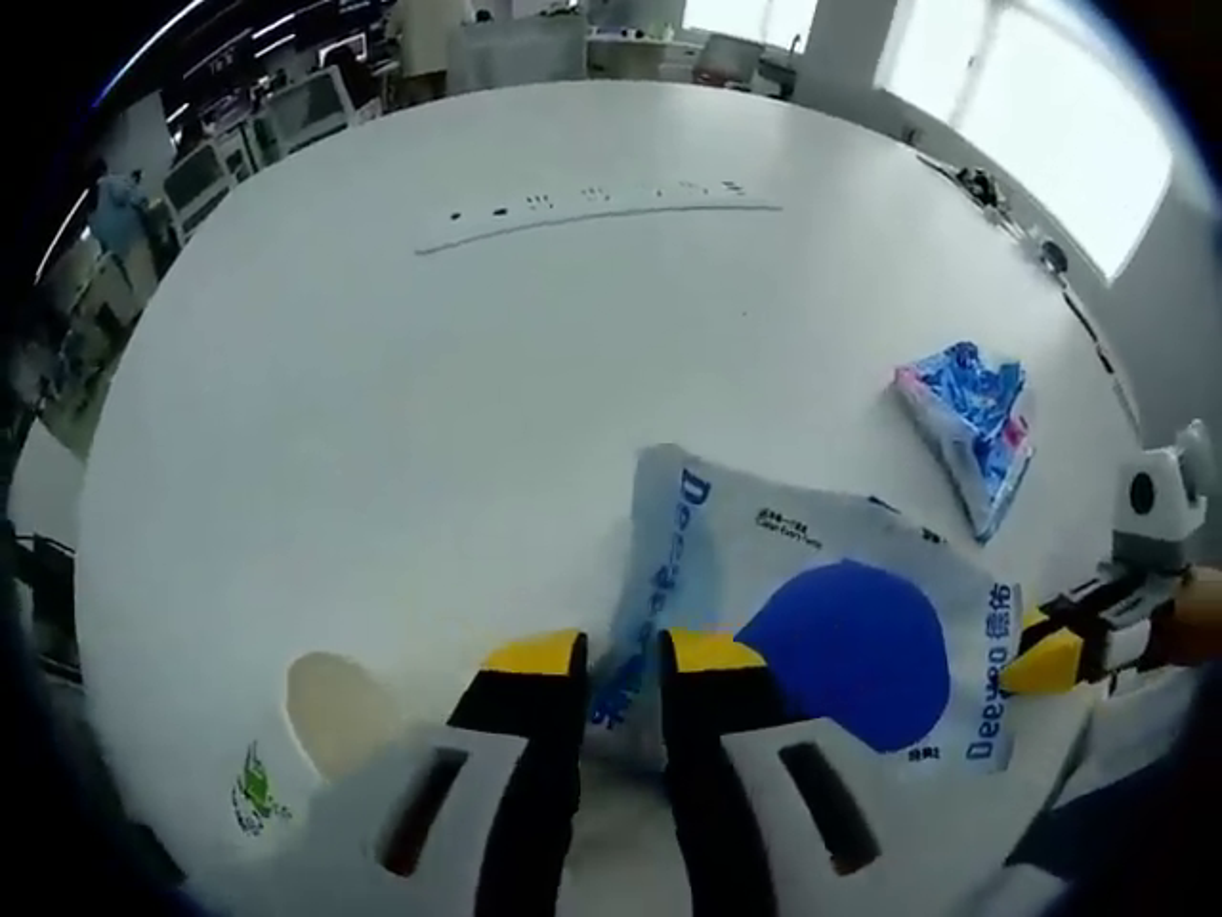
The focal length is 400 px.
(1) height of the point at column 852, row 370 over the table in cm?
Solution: 0.0
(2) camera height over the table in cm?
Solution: 14.0
